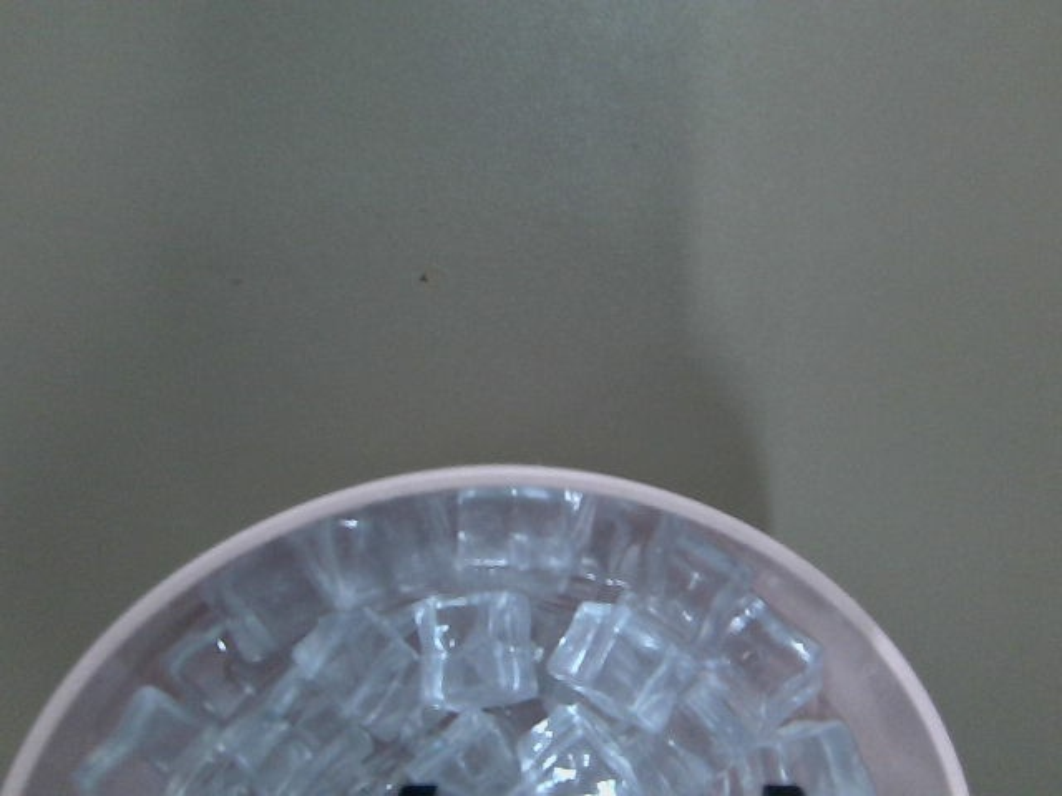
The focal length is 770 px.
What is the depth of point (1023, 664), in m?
0.250
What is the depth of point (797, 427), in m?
0.234
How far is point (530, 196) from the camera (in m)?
0.219
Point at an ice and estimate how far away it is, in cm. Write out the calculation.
Location: (477, 650)
Endpoints: (471, 595), (481, 707)
Size in the image = √((481 − 471)² + (707 − 595)²) = 112 px
Actual size ≈ 2.5 cm
Distance from the camera = focal length × actual size ÷ size in the image = 770 × 2.5 ÷ 112 = 17.2 cm
